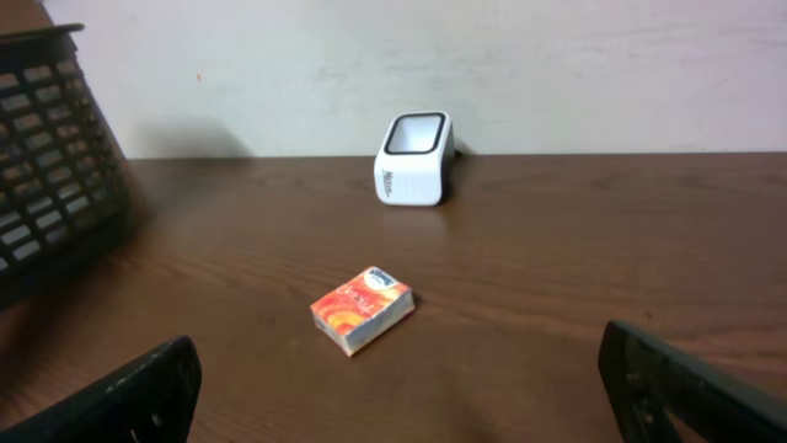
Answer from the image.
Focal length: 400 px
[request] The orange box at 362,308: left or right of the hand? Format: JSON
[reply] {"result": "left"}
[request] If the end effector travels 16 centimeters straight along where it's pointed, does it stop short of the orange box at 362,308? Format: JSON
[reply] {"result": true}
